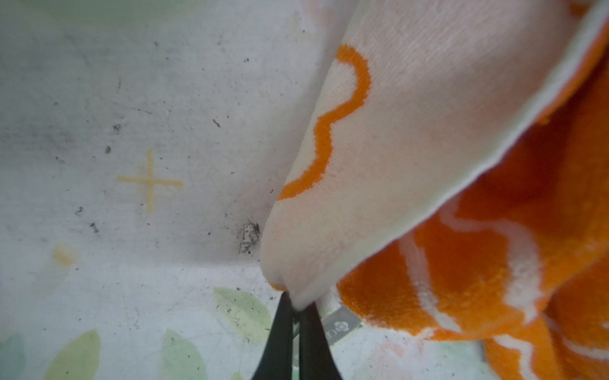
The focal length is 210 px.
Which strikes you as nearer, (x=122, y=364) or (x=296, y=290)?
(x=296, y=290)

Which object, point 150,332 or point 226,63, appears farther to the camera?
point 150,332

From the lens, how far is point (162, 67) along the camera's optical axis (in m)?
0.107

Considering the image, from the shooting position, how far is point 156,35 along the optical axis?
0.104 meters

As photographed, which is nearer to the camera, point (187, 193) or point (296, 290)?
point (296, 290)

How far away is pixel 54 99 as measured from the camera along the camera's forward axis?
0.107 m

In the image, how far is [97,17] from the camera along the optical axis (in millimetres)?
102

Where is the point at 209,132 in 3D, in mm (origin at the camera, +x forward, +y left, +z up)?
(112, 46, 25)

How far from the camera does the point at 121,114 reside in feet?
0.358

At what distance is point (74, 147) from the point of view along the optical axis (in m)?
0.110

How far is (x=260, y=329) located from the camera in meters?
0.131

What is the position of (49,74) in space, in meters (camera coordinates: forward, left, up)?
(0.105, 0.122, 0.050)

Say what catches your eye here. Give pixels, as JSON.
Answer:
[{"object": "towel", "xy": [411, 137]}]

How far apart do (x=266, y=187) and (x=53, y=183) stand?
0.367 feet

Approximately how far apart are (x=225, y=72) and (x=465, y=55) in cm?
9.9

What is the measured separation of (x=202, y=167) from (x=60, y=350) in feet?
0.448

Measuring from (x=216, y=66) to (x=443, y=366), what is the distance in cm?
22.0

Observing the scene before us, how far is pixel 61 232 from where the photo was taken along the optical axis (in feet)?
0.383
